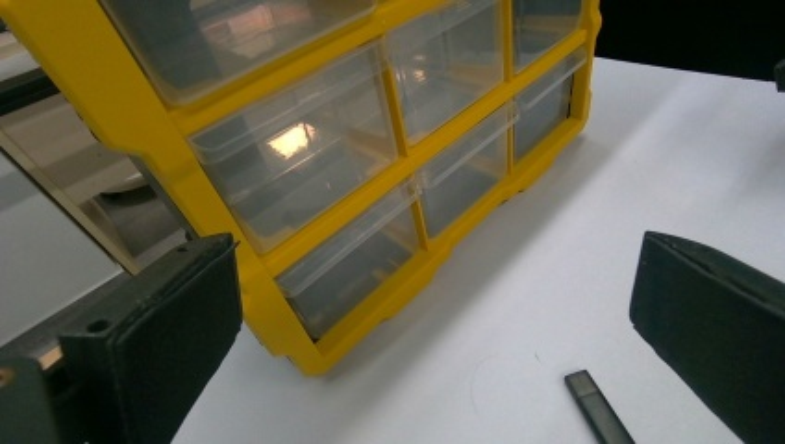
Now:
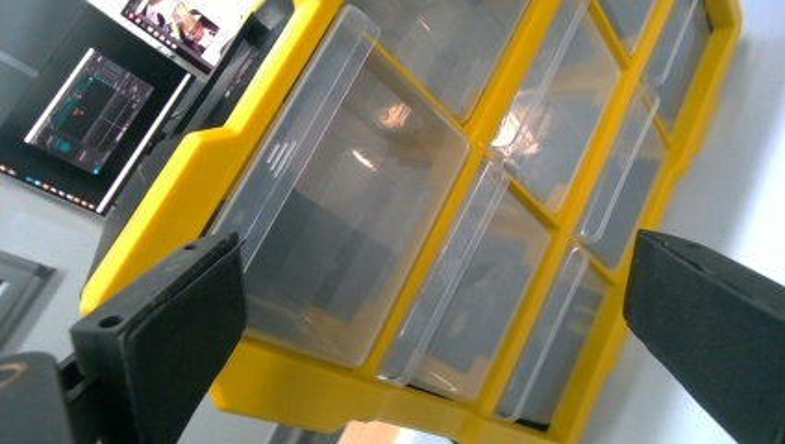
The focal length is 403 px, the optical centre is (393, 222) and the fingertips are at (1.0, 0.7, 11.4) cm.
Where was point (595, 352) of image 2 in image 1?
[383, 296]
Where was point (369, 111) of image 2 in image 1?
out of view
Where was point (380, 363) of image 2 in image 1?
[201, 130]
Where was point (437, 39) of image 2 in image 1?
out of view
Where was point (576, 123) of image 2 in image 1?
[452, 98]
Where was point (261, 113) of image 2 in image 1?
out of view
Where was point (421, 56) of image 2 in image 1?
out of view
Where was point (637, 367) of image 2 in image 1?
[409, 325]
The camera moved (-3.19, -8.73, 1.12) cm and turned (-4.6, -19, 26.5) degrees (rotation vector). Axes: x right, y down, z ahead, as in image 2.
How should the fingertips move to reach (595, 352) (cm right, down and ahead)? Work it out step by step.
Same point in image 1: (383, 296)
Lens distortion: small
With the camera's turn undone = (383, 296) rotated by (4.6, 19, -26.5) degrees = (544, 232)
Parallax in y = 232 − 352 = -120 px
Pixels from centre = 232 − 222 = 10 px
Depth = (focal length × move down − pixels from centre × move ahead) / parallax = (403 × (-8.73) − 10 × 1.12) / (-120) = (-3518.19 − 11.2) / (-120) = -3529.39 / (-120) = 29.4 cm
Right of the camera = (x − centre x) × depth / focal length = (595 − 393) × 29.4 / 403 = 14.7 cm
Down from the camera = (y − centre y) × depth / focal length = (352 − 222) × 29.4 / 403 = 9.5 cm
From the fingertips = (right, down, depth) − fingertips = (14.7, 9.5, 29.4) − (1.0, 0.7, 11.4) = (13.7, 8.8, 18.0) cm
Between the fingers? no
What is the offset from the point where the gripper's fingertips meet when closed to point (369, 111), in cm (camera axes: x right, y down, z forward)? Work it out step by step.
Same point in image 1: out of view, so can't triangulate
Estimated depth ≈ 16.1 cm
Right of the camera = (x − centre x) × depth / focal length = (369 − 393) × 16.1 / 403 = -1.0 cm
Down from the camera = (y − centre y) × depth / focal length = (111 − 222) × 16.1 / 403 = -4.4 cm
From the fingertips = (right, down, depth) − fingertips = (-1.0, -4.4, 16.1) − (1.0, 0.7, 11.4) = (-2.0, -5.1, 4.7) cm
Between the fingers? no
